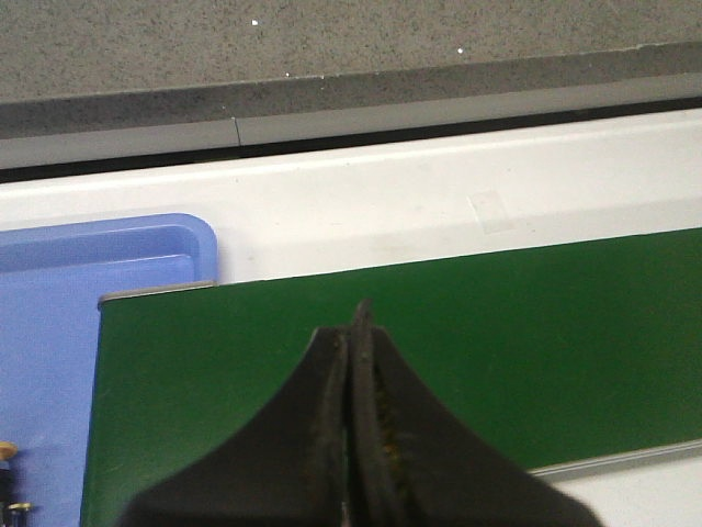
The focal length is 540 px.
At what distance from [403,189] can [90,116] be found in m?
0.281

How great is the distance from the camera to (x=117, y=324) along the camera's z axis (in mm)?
359

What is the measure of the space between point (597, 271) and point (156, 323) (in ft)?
1.025

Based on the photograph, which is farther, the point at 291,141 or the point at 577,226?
the point at 291,141

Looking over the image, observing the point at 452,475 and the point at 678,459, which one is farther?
the point at 678,459

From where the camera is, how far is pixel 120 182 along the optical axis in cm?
51.1

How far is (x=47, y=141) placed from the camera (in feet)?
1.574

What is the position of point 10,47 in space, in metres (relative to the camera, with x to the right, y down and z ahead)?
(-0.295, -0.165, 0.468)

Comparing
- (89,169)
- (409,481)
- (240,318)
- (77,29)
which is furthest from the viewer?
(89,169)

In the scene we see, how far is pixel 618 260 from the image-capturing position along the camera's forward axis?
1.308ft

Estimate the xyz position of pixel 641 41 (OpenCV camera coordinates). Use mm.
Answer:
(268, -183, 502)

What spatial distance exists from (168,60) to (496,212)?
32.2cm

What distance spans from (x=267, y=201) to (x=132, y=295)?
0.554 ft

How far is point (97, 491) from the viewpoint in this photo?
303mm

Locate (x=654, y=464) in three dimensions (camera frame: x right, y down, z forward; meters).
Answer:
(0.210, 0.157, 0.377)

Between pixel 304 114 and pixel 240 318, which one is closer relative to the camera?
pixel 240 318

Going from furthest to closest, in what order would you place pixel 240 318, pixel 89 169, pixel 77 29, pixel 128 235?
pixel 89 169 > pixel 77 29 > pixel 128 235 > pixel 240 318

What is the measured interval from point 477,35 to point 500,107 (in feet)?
0.265

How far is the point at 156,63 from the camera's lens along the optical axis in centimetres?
46.4

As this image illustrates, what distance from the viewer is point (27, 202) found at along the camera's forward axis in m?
0.492

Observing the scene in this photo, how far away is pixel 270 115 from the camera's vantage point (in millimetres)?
500

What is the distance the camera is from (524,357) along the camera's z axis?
35.7 centimetres
